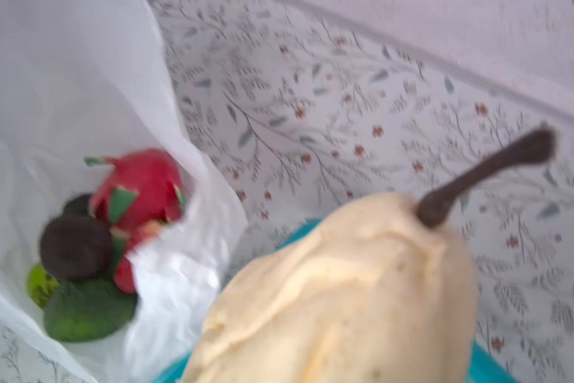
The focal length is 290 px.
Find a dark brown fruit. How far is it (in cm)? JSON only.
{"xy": [77, 242], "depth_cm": 26.6}
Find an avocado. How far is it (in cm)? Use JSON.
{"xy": [88, 309], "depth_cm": 26.5}
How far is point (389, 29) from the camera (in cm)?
48.7
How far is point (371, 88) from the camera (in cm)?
44.0
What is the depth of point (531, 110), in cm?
40.1
